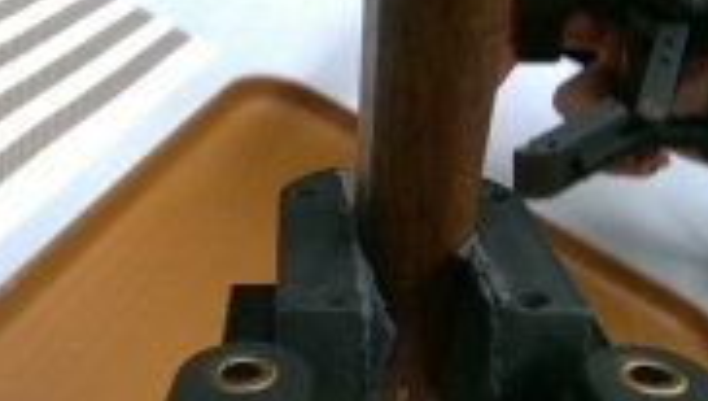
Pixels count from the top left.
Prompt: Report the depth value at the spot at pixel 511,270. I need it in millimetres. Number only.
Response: 85

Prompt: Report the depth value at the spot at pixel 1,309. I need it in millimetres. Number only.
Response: 261

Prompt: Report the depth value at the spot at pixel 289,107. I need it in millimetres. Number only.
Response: 410

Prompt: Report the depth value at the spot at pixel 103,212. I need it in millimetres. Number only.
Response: 305

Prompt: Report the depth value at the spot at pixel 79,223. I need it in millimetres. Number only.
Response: 294

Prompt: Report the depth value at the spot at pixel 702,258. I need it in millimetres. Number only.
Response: 453

